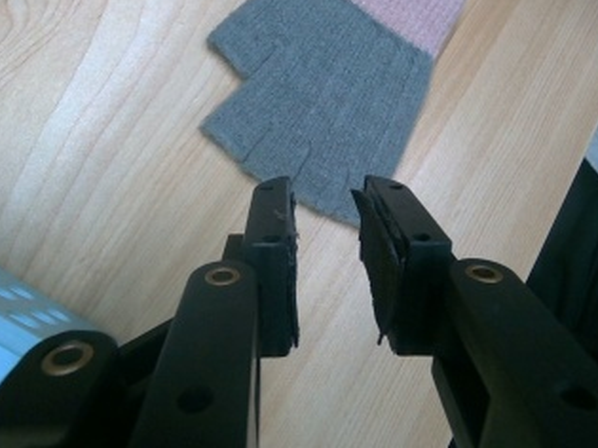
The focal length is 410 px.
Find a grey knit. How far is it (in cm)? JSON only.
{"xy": [316, 120], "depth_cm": 20.0}
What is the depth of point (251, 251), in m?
0.082
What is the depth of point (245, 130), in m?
0.192
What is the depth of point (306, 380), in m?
0.188
